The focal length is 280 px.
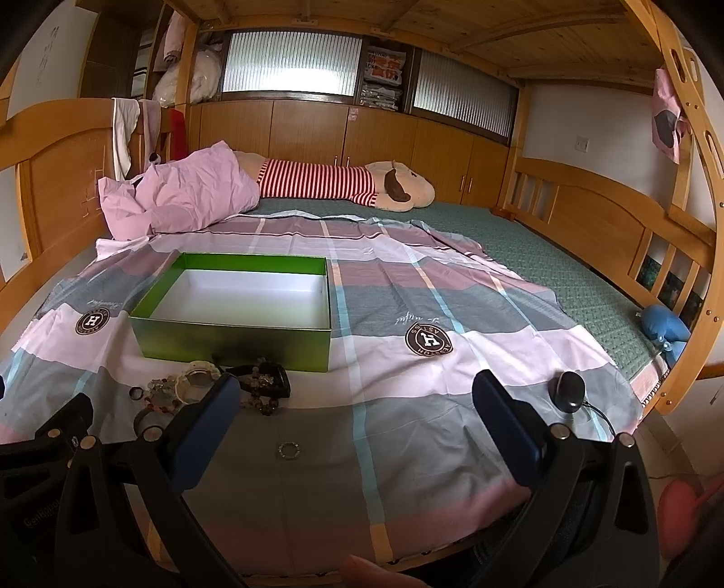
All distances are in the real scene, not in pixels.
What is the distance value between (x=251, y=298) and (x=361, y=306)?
0.199 meters

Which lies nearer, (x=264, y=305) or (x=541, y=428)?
(x=541, y=428)

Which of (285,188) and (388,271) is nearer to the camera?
(388,271)

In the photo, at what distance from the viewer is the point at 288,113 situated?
1149 mm

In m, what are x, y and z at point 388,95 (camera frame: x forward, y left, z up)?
(1.389, -0.183, 1.220)

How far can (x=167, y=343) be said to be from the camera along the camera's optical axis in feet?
0.977

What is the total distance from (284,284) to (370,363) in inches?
8.88

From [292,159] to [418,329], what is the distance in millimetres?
1193

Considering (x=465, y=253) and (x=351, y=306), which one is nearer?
(x=351, y=306)

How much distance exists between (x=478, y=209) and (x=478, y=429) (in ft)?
5.175

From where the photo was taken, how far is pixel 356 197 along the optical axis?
1175 millimetres

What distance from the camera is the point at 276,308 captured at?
0.459m

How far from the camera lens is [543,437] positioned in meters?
0.062

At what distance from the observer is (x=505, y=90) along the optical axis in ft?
4.182

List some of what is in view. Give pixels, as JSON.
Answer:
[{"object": "cable", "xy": [597, 410]}, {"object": "small silver ring", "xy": [288, 449]}]

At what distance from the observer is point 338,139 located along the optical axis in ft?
4.177

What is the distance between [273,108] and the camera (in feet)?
3.660

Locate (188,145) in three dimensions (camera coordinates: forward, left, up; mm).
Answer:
(1087, 875, 765)
